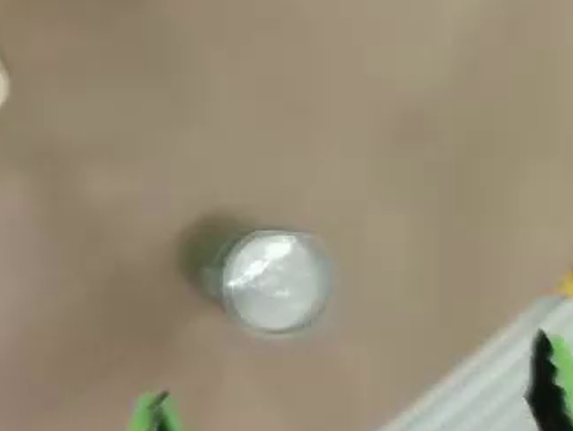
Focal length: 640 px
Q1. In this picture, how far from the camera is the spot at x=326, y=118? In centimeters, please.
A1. About 44.1 centimeters

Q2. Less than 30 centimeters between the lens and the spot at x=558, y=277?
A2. Nope

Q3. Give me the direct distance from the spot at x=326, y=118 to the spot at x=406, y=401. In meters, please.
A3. About 0.220 meters

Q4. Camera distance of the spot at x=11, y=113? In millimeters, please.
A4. About 374 millimeters

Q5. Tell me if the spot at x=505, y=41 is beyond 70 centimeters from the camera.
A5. Nope

